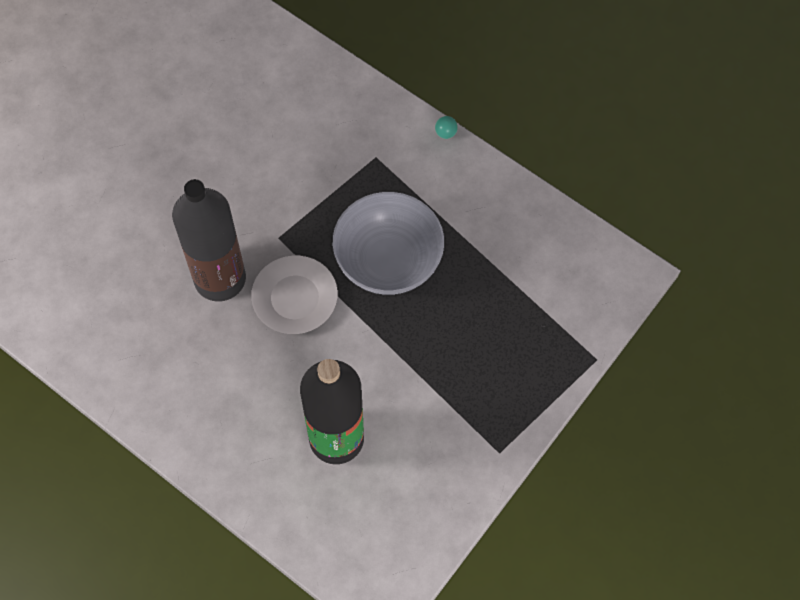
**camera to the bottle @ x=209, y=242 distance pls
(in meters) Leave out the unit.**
1.91

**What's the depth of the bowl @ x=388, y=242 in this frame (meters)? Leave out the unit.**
2.15

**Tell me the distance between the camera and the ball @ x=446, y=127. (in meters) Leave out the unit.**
2.21

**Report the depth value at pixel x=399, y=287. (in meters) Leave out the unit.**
2.11

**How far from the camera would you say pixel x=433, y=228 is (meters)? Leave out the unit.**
2.12

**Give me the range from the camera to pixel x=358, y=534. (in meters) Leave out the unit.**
1.96

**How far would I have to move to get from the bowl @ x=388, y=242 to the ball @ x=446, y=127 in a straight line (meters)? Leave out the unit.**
0.23

